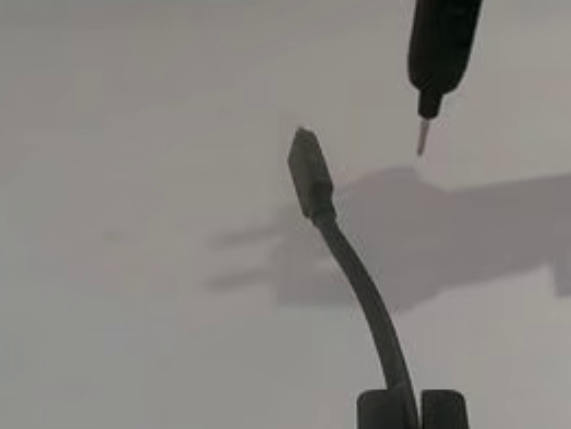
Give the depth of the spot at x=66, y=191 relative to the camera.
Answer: 525 mm
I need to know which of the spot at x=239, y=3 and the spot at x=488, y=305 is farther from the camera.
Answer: the spot at x=239, y=3
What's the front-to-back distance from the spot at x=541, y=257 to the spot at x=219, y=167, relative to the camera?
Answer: 144 mm
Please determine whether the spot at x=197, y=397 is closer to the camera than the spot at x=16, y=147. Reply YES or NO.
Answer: YES
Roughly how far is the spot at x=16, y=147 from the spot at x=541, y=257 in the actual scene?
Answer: 348 mm
